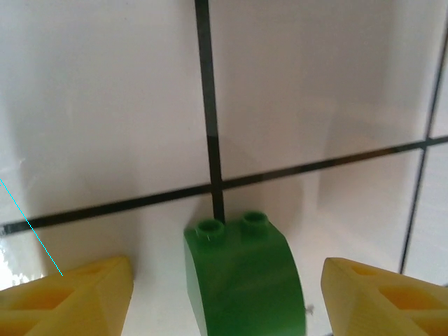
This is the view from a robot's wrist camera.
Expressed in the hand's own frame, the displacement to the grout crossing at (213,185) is 0 inches to the left, 1 inch up and 1 inch forward.
